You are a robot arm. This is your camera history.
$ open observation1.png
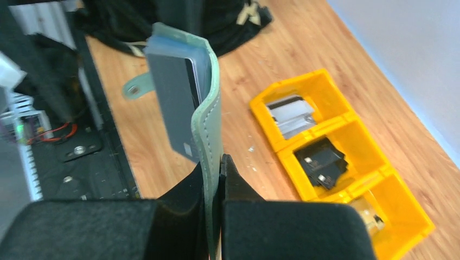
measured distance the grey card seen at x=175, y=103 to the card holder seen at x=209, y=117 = 0.086 m
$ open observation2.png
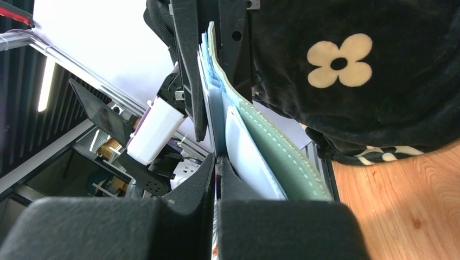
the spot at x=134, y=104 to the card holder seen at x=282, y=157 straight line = 0.789 m
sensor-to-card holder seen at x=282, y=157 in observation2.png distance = 0.091 m
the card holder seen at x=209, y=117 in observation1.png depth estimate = 0.088 m
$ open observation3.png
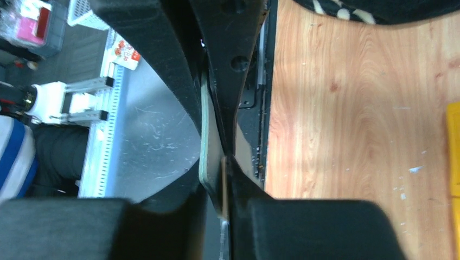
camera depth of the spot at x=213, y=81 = 0.107 m
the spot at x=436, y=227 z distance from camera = 0.310 m
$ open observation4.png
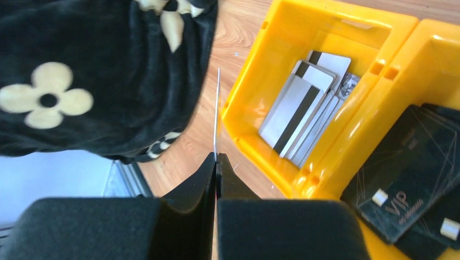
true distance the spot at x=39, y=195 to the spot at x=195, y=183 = 0.772 m
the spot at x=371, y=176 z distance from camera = 0.203 m
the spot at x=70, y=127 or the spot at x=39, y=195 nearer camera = the spot at x=70, y=127
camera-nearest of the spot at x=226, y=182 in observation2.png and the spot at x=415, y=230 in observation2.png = the spot at x=226, y=182 in observation2.png
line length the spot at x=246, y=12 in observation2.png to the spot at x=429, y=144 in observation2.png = 0.387 m
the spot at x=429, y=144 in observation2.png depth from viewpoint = 0.376 m
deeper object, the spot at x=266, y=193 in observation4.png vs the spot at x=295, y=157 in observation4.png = the spot at x=266, y=193 in observation4.png
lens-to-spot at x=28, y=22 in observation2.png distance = 0.719 m
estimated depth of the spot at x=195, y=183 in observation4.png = 0.094 m
